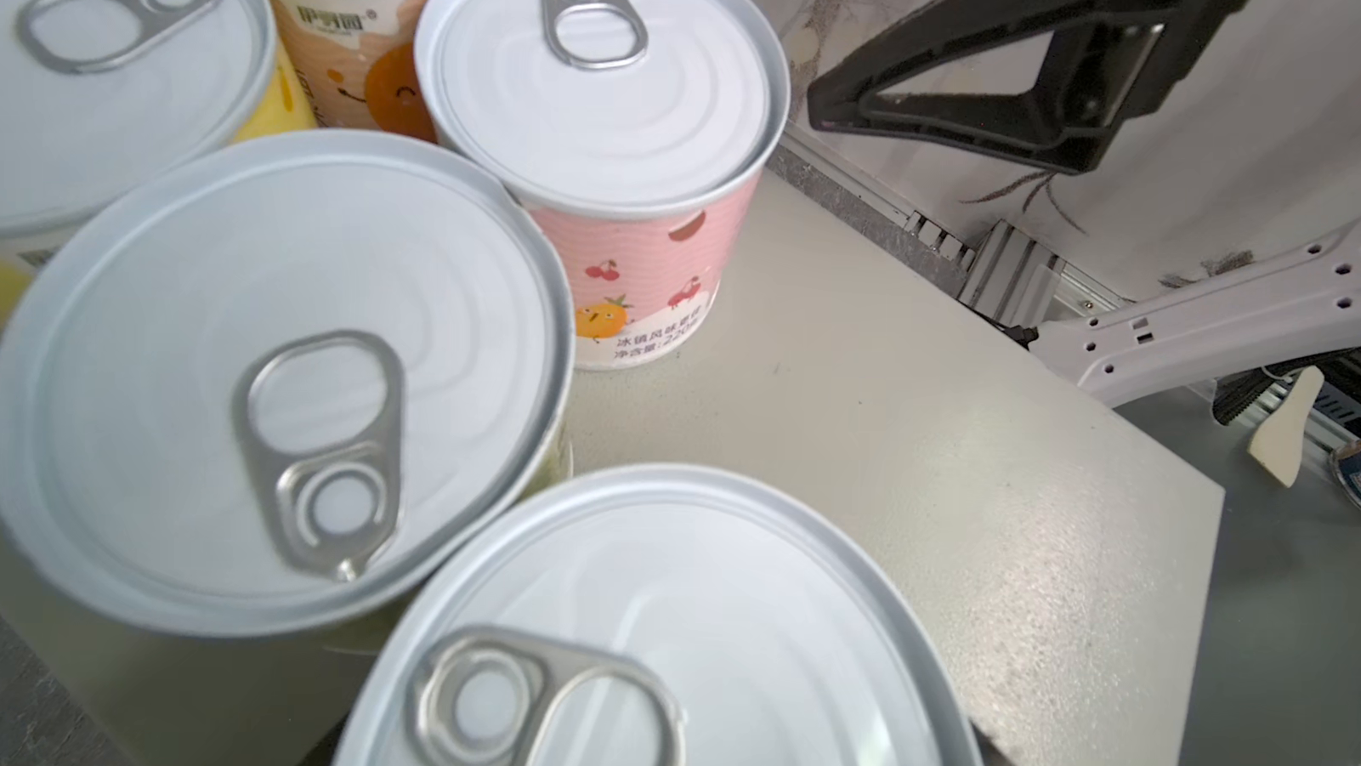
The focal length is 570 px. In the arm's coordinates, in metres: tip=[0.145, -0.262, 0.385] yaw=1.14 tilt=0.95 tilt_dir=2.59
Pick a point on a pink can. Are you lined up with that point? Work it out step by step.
Pink can: pixel (603, 68)
Going straight down, the gripper lands at: (654, 694)
Error right in the picture ≈ -0.015 m
Error up in the picture ≈ 0.104 m
Picture right, in the arm's axes = (cos(yaw), sin(yaw)) = (cos(1.14), sin(1.14)) = (0.418, 0.909)
Picture up, in the arm's axes = (-sin(yaw), cos(yaw)) = (-0.909, 0.418)
Move = error right × picture right + error up × picture up = -0.015 × (0.418, 0.909) + 0.104 × (-0.909, 0.418) = (-0.101, 0.030) m
New position = tip + move = (0.145, -0.262) + (-0.101, 0.030) = (0.044, -0.232) m
Distance to move = √((-0.101)² + 0.030²) = 0.105 m
Lined up (within 0.02 m)? 0.105 ≥ 0.02, so no
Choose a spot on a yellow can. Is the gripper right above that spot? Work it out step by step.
Yellow can: pixel (105, 61)
Going straight down, the gripper lands at: (654, 694)
Error right in the picture ≈ -0.098 m
Error up in the picture ≈ 0.089 m
Picture right, in the arm's axes = (cos(yaw), sin(yaw)) = (cos(1.14), sin(1.14)) = (0.418, 0.909)
Picture up, in the arm's axes = (-sin(yaw), cos(yaw)) = (-0.909, 0.418)
Move = error right × picture right + error up × picture up = -0.098 × (0.418, 0.909) + 0.089 × (-0.909, 0.418) = (-0.122, -0.052) m
New position = tip + move = (0.145, -0.262) + (-0.122, -0.052) = (0.023, -0.314) m
Distance to move = √((-0.122)² + (-0.052)²) = 0.133 m
Lined up (within 0.02 m)? 0.133 ≥ 0.02, so no
